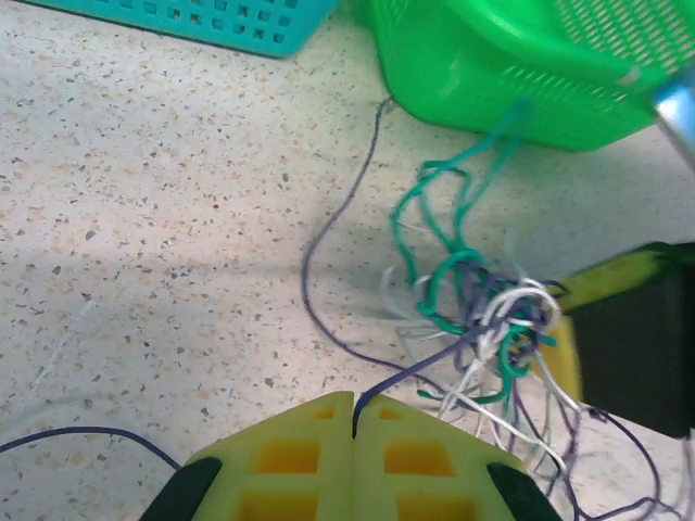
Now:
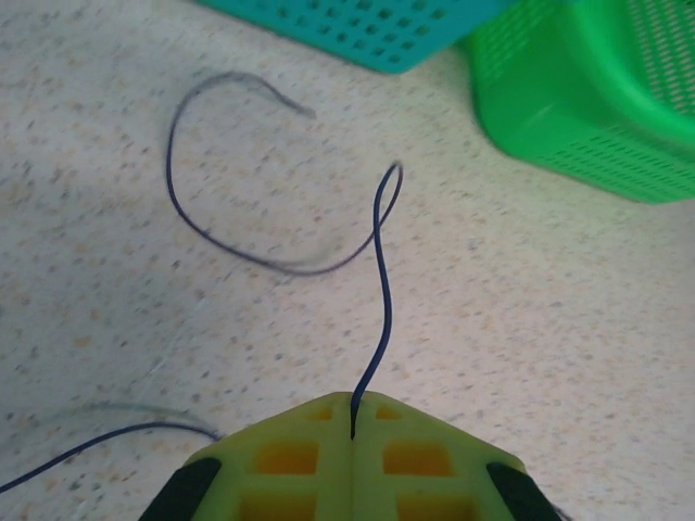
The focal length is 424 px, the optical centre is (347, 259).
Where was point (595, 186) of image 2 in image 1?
[524, 141]
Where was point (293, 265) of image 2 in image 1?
[191, 255]
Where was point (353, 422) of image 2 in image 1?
on the gripper
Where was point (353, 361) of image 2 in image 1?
[266, 346]
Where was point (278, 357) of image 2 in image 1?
[180, 351]
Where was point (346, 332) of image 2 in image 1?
[258, 316]
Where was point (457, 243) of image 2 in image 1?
[376, 214]
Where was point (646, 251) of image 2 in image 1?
[590, 198]
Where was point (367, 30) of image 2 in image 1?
[241, 12]
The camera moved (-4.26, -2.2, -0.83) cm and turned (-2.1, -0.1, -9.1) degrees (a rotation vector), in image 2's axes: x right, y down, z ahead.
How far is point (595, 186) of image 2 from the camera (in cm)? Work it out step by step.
Same point in image 1: (524, 141)
Lens distortion: small
With the camera's turn undone = (524, 141) rotated by (2.1, 0.1, 9.1) degrees = (544, 154)
Parallax in x = 544 - 595 = -51 px
Pixels from centre = 544 - 347 = 197 px
Depth = (focal length * move right - pixels from centre * move ahead) / parallax = (424 * (-4.26) - 197 * (-0.83)) / (-51) = (-1806.24 - (-163.51)) / (-51) = -1642.73 / (-51) = 32.2 cm
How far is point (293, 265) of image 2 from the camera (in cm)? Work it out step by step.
Same point in image 1: (191, 255)
Lens distortion: small
With the camera's turn undone = (191, 255) rotated by (2.1, 0.1, 9.1) degrees = (195, 215)
Parallax in x = 195 - 293 = -98 px
Pixels from centre = 195 - 347 = -152 px
Depth = (focal length * move right - pixels from centre * move ahead) / parallax = (424 * (-4.26) - (-152) * (-0.83)) / (-98) = (-1806.24 - 126.16) / (-98) = -1932.4 / (-98) = 19.7 cm
